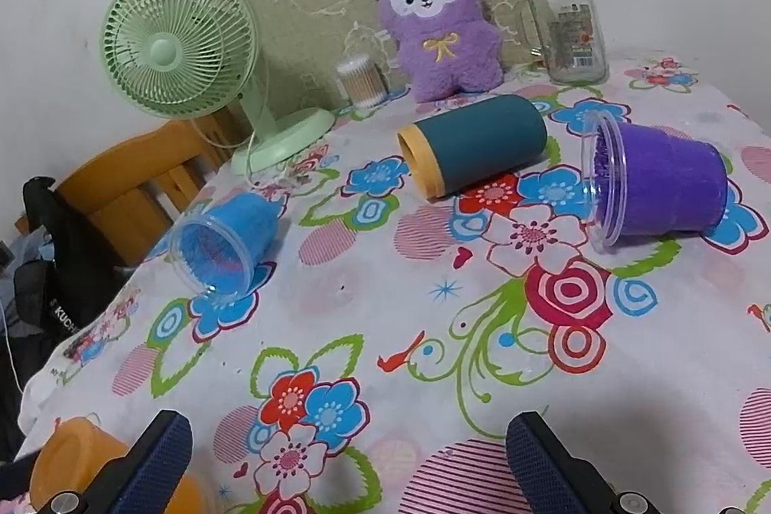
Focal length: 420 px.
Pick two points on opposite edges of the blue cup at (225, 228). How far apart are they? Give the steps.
Physical size ≈ 9.2 cm
Opposite edges: (196, 289), (242, 193)
Size in pixels = √((242 - 196)² + (289 - 193)²) = 106 px
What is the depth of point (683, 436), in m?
0.120
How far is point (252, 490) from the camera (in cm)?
19.2
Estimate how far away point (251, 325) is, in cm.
29.4
